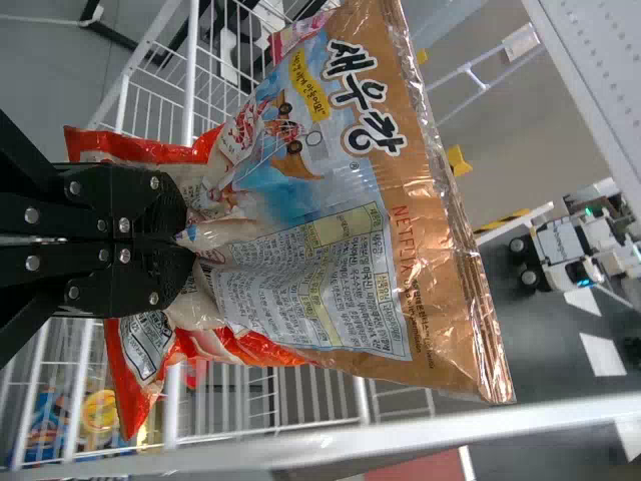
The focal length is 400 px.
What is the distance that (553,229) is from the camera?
394.7 cm

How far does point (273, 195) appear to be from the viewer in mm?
140

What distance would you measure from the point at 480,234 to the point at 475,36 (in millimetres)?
1117

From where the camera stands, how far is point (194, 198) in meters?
0.18

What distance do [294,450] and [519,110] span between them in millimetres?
1606

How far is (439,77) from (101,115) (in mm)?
1492

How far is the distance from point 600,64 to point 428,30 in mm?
1718

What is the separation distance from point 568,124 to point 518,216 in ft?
2.54

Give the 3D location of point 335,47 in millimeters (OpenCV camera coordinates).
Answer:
(4, -68, 140)

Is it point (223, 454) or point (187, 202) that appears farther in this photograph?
point (223, 454)

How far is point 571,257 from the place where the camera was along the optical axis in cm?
380.6

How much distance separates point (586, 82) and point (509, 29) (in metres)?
1.49

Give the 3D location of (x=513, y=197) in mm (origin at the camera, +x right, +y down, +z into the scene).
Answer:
(945, -203, 1973)

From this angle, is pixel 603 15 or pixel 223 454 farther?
pixel 603 15

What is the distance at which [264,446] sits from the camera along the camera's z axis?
10.32 inches

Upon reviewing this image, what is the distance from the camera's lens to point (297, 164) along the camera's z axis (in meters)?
0.13

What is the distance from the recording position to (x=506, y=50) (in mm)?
1594

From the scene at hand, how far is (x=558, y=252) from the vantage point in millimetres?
3897

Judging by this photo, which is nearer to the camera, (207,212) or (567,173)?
(207,212)

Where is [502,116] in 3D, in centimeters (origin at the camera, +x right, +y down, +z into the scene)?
(70.3, -48.3, 155.7)

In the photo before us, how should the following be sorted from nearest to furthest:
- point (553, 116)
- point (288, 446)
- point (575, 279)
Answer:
point (288, 446)
point (553, 116)
point (575, 279)

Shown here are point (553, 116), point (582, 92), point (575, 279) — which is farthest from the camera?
point (575, 279)

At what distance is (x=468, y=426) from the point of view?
399mm
